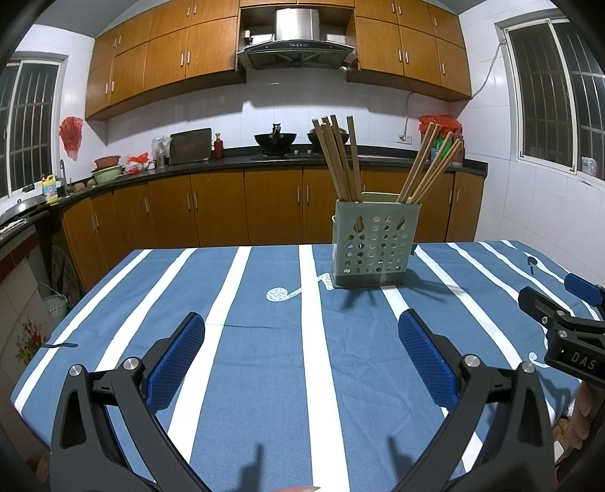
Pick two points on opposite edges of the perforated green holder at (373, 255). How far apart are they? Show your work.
Real size: about 15.8 cm
Edges: (373, 286), (377, 193)
Size in the image = sqrt((377 - 373)^2 + (286 - 193)^2) = 93 px
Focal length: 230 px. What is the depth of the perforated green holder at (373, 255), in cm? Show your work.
Depth = focal length * real size / size in the image = 230 * 15.8 / 93 = 39.1 cm
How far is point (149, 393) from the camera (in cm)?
5.3
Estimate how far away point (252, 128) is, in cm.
184.3
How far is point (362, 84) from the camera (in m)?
1.712
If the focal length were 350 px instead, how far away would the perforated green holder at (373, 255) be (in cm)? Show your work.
Depth = focal length * real size / size in the image = 350 * 15.8 / 93 = 59.5 cm
